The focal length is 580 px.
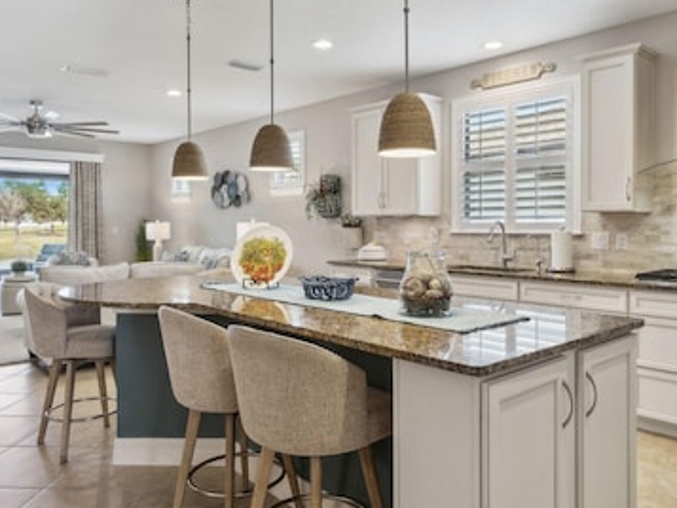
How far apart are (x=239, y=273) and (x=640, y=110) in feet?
9.04

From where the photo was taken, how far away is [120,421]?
10.4 ft

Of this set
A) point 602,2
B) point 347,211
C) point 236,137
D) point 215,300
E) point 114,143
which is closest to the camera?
point 215,300

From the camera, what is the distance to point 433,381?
5.30 ft

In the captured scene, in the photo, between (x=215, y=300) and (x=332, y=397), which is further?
(x=215, y=300)

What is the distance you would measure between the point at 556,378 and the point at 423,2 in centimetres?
267

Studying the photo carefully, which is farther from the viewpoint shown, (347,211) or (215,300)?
(347,211)

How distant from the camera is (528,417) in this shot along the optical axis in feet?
5.49

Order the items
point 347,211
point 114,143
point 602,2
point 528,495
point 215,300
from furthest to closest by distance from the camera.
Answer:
point 114,143 > point 347,211 > point 602,2 > point 215,300 > point 528,495

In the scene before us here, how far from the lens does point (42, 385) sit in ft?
15.5

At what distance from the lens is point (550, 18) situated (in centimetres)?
382

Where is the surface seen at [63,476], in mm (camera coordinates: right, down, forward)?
(-1391, 1126, 3043)

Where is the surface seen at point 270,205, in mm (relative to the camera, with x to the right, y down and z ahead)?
(-869, -631, 7501)

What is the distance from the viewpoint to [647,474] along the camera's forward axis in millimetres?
2990

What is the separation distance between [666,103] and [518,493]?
317 centimetres

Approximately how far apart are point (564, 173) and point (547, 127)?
377mm

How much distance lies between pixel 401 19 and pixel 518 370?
2986 mm

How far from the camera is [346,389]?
1802 millimetres

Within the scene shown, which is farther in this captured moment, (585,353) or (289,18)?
(289,18)

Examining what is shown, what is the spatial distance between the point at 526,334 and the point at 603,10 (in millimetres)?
2814

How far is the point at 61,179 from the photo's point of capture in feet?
31.8

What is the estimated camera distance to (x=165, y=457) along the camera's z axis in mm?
3166

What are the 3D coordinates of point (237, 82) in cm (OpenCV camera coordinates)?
(-99, -171, 574)
